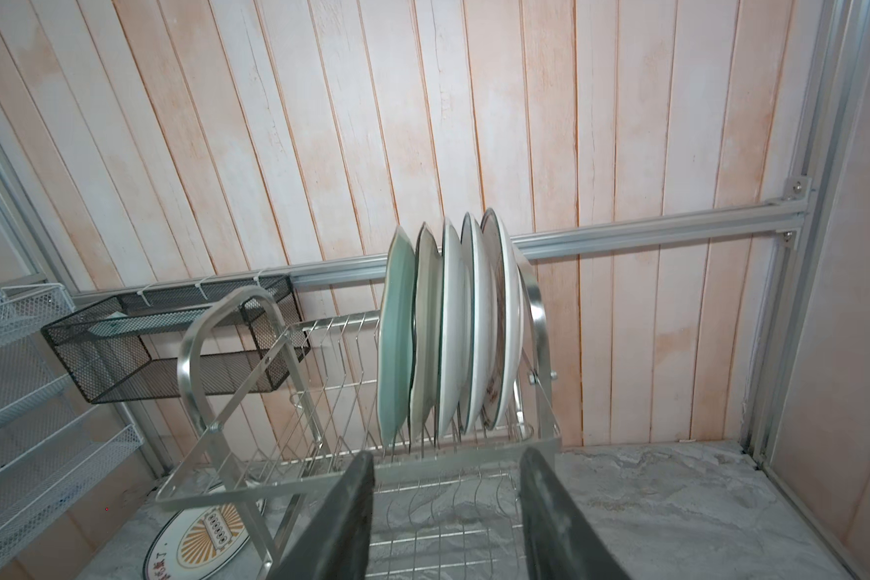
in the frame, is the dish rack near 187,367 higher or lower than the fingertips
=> higher
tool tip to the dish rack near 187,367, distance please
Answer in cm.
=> 30.5 cm
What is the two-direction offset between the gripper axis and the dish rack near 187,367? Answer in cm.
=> left by 22.7 cm, down by 11.2 cm
